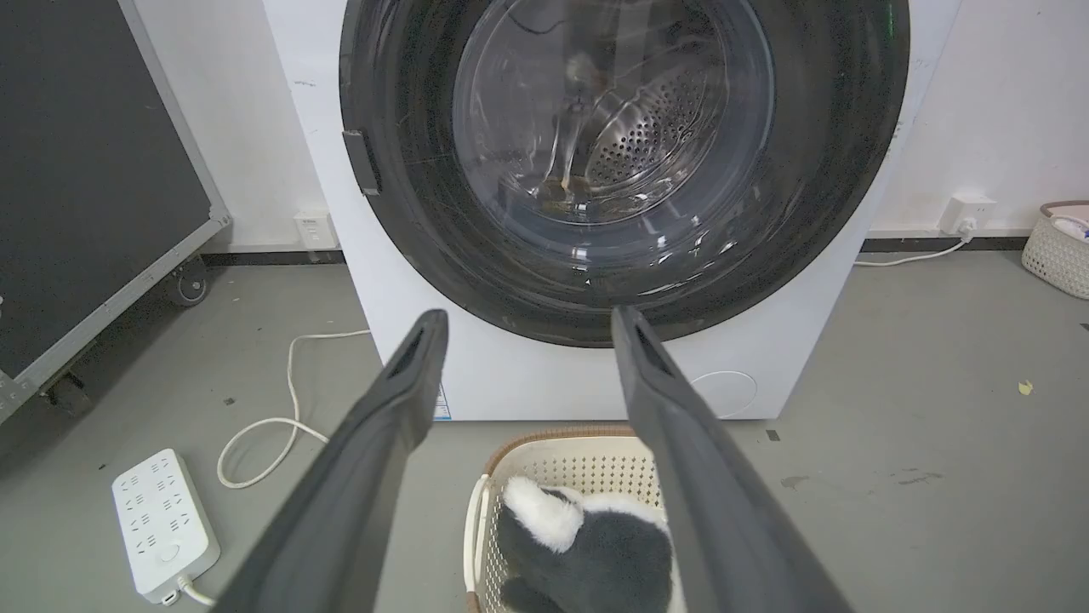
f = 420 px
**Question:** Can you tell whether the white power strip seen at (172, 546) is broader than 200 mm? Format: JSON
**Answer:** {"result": false}

